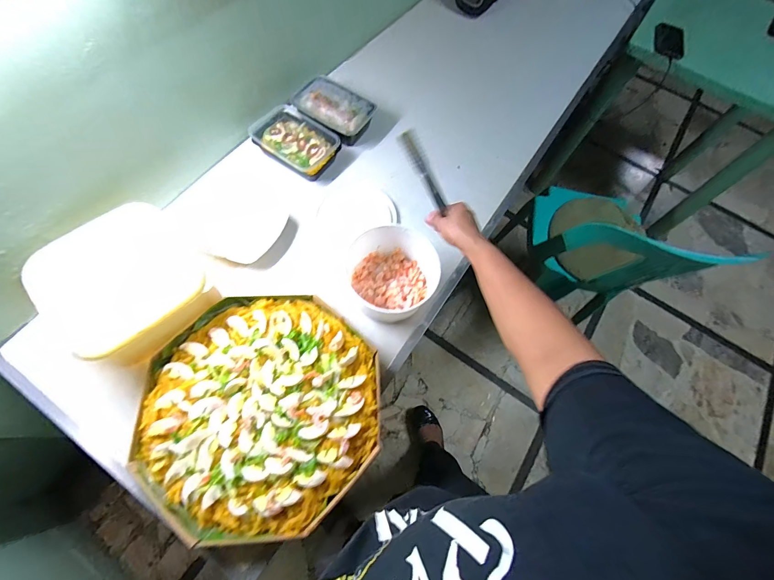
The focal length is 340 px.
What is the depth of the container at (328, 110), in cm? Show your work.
Endpoints: (305, 85), (366, 129)
True size ≈ 17.4 cm
Apparent size = √((366 - 305)² + (129 - 85)²) = 75 px
Depth = focal length × true size / apparent size = 340 × 17.4 / 75 = 78.9 cm
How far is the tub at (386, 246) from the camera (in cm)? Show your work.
Endpoints: (392, 224), (392, 323)
True size ≈ 18.5 cm
Apparent size = 323 - 224 = 99 px
Depth = focal length × true size / apparent size = 340 × 18.5 / 99 = 63.5 cm
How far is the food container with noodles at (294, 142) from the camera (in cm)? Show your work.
Endpoints: (260, 118), (330, 164)
True size ≈ 18.5 cm
Apparent size = √((330 - 260)² + (164 - 118)²) = 84 px
Depth = focal length × true size / apparent size = 340 × 18.5 / 84 = 74.9 cm
